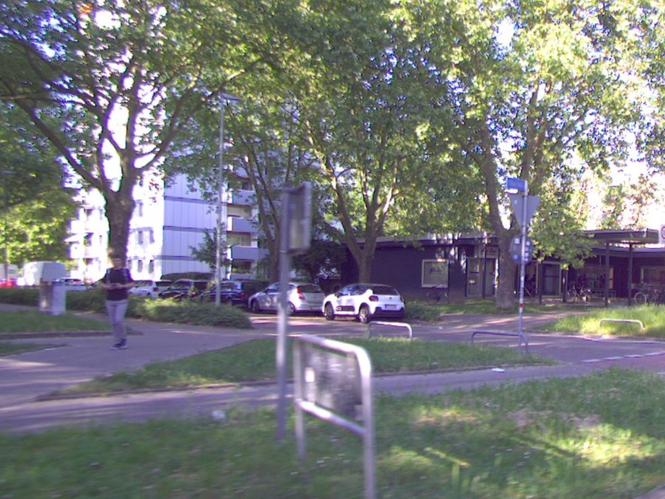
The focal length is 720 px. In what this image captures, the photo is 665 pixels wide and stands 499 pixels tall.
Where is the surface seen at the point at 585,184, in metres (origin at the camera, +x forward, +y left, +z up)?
(64.31, -23.30, 5.90)

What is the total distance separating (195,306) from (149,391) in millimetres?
14500

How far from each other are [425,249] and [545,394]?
37.5 m

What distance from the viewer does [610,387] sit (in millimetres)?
8791

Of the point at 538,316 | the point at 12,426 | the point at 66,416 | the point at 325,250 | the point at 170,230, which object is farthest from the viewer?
the point at 170,230

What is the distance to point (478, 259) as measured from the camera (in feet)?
139

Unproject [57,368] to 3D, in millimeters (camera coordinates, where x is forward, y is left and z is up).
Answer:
(11751, 4037, -1734)

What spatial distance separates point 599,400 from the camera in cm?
770

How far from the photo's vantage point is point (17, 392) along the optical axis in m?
9.41

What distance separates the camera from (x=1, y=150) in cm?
5136

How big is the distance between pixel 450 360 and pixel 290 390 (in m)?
3.71

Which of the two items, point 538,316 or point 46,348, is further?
point 538,316

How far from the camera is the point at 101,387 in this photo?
944 cm

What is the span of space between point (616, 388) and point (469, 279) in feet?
112

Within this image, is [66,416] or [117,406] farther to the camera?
[117,406]

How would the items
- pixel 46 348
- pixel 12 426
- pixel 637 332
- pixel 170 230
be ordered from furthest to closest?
pixel 170 230 > pixel 637 332 > pixel 46 348 > pixel 12 426

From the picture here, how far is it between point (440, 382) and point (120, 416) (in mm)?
4333

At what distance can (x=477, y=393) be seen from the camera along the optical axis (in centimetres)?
871

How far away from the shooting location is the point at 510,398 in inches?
307

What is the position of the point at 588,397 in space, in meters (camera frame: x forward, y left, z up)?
(7.51, -2.79, -1.55)

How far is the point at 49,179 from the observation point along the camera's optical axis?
178ft

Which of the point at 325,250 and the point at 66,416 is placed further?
the point at 325,250

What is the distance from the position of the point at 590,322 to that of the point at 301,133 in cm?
2656
